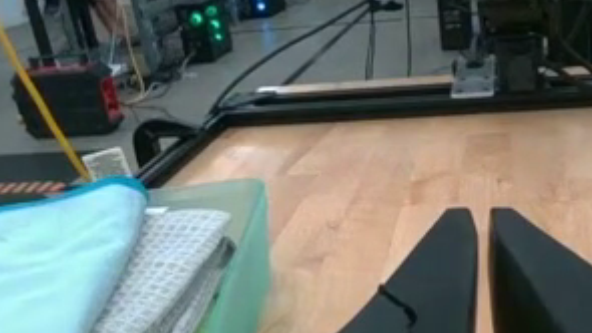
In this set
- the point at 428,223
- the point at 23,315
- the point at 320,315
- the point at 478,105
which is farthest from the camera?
the point at 478,105

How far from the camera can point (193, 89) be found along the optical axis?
4159 millimetres

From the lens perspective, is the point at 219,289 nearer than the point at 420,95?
Yes

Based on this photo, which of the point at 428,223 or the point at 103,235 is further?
the point at 428,223

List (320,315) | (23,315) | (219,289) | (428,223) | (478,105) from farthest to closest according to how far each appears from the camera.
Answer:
1. (478,105)
2. (428,223)
3. (320,315)
4. (219,289)
5. (23,315)

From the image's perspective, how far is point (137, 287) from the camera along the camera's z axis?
13.45 inches

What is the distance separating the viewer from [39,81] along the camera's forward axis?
3.760 meters

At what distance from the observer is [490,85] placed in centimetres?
74.8

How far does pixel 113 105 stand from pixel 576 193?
11.494ft

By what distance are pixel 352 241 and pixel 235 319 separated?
149 millimetres

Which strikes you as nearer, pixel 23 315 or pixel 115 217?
pixel 23 315

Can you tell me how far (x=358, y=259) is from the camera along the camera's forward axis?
48.2cm

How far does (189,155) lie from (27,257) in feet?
1.264

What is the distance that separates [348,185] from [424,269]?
1.726 feet

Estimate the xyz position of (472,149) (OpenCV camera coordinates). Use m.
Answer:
(0.177, -0.017, 0.634)

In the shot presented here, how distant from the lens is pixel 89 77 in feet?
12.087

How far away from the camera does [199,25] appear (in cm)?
472.9

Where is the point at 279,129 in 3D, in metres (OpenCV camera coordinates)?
(-0.016, -0.045, 0.790)

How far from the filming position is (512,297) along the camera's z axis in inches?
3.29

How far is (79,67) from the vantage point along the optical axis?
3.705 m

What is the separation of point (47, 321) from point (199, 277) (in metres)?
0.091

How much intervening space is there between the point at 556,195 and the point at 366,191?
0.169m

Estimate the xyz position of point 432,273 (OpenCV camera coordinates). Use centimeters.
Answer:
(1.7, 1.3, 7.9)
